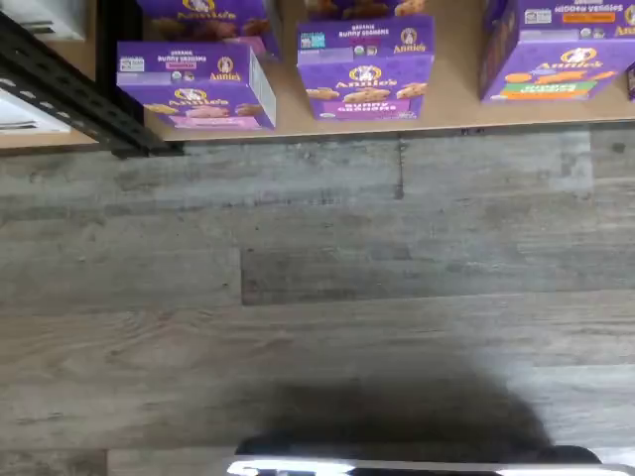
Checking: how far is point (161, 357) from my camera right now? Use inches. Depth: 34.2 inches.
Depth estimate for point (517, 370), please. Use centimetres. It's roughly 82.1 centimetres from the lens.
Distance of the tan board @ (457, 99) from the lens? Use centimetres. Around 79.4 centimetres.
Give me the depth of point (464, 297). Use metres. Point (464, 297) sits about 0.836 metres away.
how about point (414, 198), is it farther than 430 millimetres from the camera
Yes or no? yes
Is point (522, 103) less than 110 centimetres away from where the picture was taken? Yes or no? yes
